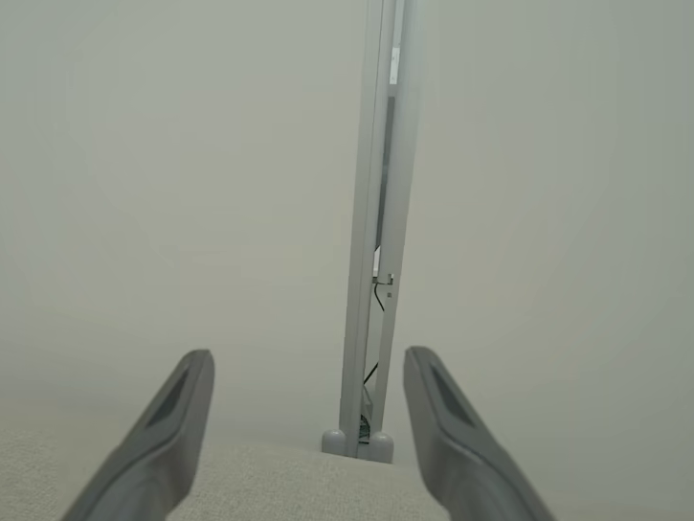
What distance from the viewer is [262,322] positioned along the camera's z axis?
0.671 metres

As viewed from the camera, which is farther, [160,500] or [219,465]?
[219,465]

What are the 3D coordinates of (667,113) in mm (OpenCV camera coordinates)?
(356, -163, 561)

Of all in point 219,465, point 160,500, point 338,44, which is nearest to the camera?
point 160,500

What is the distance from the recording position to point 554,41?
1.815 ft

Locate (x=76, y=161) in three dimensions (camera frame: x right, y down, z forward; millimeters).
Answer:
(-385, -142, 641)

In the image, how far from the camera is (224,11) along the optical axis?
22.79 inches

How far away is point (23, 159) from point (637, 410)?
91.6cm

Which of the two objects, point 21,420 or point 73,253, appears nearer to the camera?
point 21,420

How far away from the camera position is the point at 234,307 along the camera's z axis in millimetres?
669

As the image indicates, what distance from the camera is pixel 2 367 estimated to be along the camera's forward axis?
2.413 feet

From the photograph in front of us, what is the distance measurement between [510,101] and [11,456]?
646 mm

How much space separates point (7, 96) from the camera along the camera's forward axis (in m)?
0.630

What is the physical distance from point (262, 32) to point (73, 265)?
434mm

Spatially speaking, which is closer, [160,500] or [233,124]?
[160,500]

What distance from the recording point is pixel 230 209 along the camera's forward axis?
25.02 inches

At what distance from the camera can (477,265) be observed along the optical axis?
611mm

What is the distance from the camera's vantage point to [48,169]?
0.649m

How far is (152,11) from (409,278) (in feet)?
1.551

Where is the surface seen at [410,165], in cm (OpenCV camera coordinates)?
(7.5, -11.5, 59.2)

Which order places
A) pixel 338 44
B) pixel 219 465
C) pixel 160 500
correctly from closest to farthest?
pixel 160 500, pixel 219 465, pixel 338 44

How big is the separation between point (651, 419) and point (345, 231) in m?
0.469

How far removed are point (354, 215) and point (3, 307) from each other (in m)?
0.588
